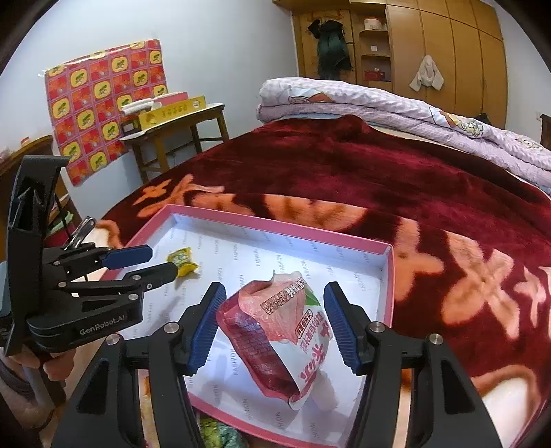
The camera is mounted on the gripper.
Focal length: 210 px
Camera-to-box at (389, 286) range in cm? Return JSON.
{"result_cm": 14.9}
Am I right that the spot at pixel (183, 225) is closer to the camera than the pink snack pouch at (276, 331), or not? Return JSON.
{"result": false}
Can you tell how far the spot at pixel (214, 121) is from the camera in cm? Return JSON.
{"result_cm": 166.8}
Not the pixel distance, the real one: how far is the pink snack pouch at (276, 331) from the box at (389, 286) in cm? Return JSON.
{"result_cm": 11.4}
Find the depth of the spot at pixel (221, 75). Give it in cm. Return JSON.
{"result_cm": 160.9}
